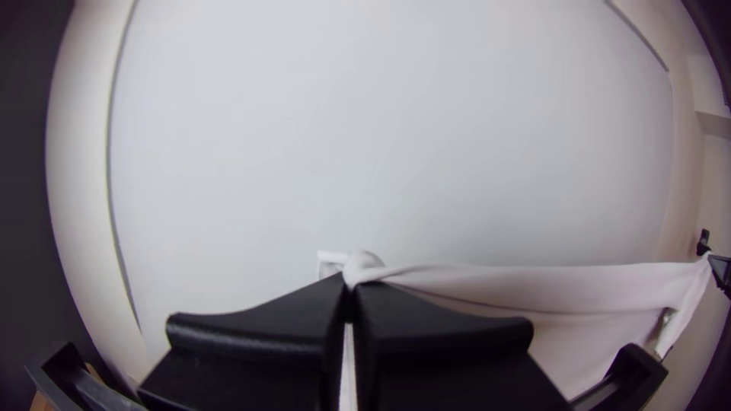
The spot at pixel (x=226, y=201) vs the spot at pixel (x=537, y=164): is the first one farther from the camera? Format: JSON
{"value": true}

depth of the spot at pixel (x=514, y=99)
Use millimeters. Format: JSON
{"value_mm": 311}

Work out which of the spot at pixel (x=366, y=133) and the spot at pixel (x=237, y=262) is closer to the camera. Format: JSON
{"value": "spot at pixel (x=366, y=133)"}

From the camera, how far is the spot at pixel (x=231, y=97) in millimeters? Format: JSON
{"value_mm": 365}

